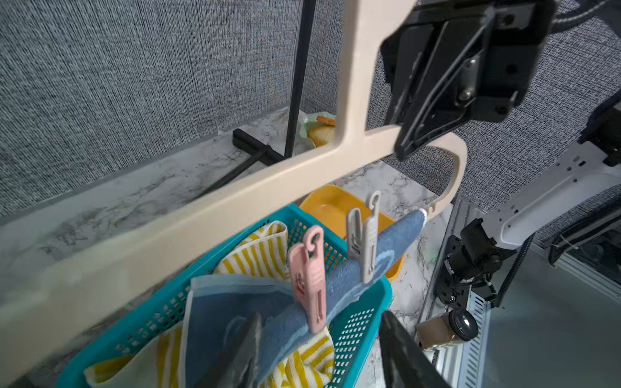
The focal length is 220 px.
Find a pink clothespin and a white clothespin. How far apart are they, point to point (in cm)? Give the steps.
Pink clothespin: at (307, 268), depth ≈ 12.2 cm
White clothespin: at (361, 235), depth ≈ 16.3 cm
Offset across the image ≈ 4.0 cm
Depth offset = 16.3 - 12.2 = 4.1 cm
Total distance = sqrt(offset across the image^2 + depth offset^2) = sqrt(4.0^2 + 4.1^2) = 5.7 cm
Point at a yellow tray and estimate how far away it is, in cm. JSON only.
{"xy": [335, 206], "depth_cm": 56.3}
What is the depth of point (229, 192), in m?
0.07
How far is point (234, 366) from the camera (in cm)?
6.8
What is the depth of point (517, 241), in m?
0.39
